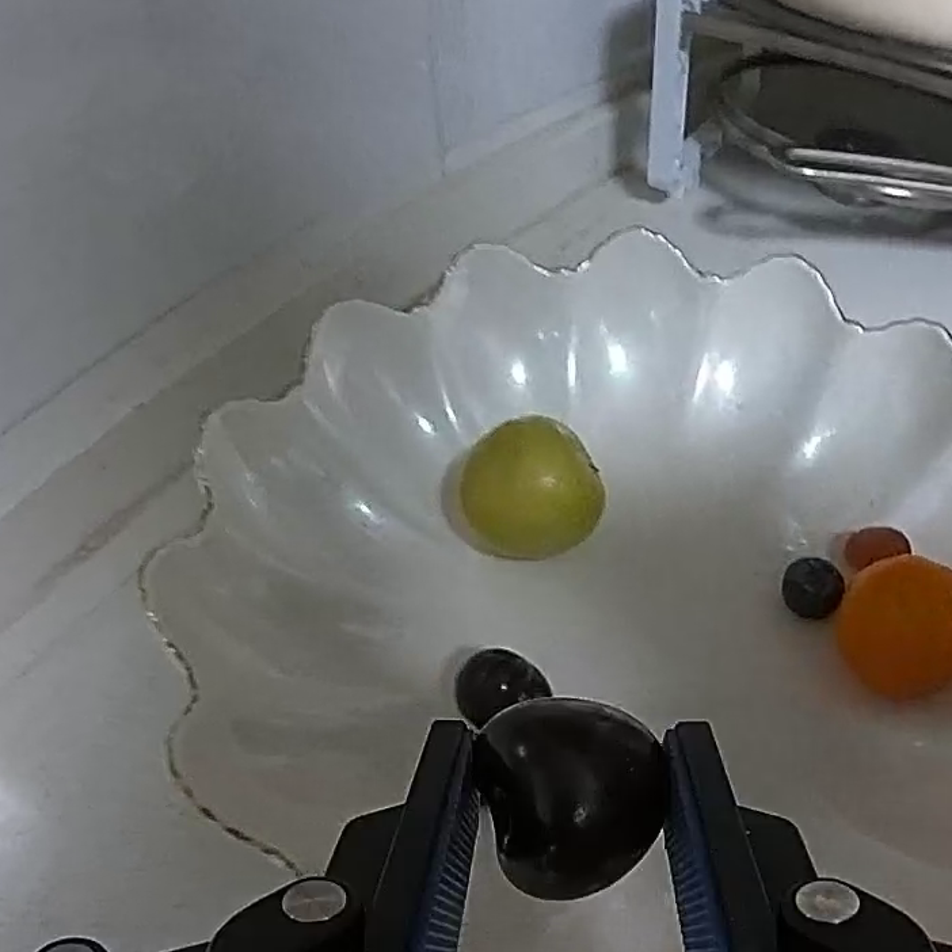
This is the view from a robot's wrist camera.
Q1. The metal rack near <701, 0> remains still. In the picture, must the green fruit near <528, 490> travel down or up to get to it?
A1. Up.

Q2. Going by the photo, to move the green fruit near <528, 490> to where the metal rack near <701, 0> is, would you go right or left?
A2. Right.

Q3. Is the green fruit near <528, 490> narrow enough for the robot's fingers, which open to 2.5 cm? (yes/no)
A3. No.

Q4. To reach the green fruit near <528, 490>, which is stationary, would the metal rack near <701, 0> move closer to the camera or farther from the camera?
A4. Closer.

